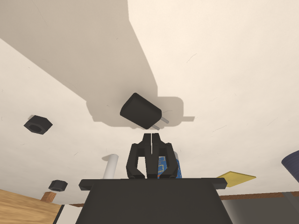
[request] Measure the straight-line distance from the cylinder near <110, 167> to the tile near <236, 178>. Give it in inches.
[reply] 13.0 in
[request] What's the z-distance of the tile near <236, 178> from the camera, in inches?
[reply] 11.8 in
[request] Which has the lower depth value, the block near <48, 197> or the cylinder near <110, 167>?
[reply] the cylinder
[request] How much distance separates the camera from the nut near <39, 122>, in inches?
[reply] 6.3 in
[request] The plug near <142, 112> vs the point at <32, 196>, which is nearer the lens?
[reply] the plug near <142, 112>
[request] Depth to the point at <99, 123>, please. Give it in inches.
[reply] 6.8 in
